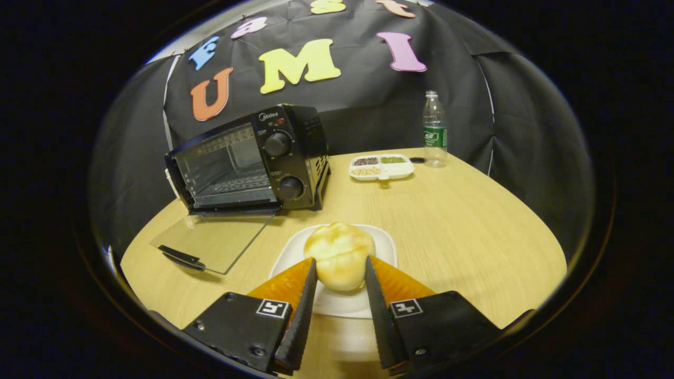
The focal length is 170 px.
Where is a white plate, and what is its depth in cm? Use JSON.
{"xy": [392, 170], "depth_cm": 37.4}
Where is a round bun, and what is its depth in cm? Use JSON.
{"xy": [340, 243], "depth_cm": 14.0}
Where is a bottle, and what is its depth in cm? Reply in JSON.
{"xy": [434, 113], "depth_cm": 30.7}
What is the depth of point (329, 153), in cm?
66.6
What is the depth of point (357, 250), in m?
0.135
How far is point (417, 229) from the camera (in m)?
0.212
